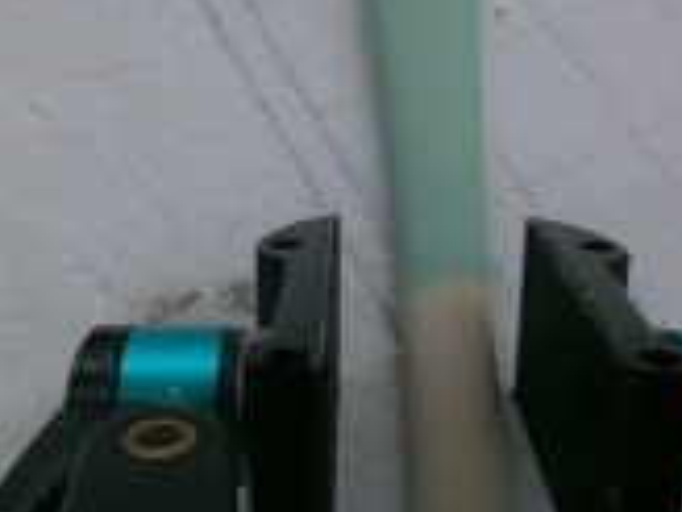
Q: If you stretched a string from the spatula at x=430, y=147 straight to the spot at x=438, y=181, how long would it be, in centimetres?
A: Roughly 0.8 cm in a straight line.
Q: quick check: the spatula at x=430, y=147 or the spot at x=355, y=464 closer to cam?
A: I'd say the spot at x=355, y=464.
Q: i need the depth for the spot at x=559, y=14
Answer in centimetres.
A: About 14.0 cm.
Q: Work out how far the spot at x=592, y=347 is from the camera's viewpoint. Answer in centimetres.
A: The depth is 7.8 cm.
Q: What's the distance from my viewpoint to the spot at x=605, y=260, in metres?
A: Estimated at 0.087 m.
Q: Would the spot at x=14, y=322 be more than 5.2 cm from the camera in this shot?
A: Yep
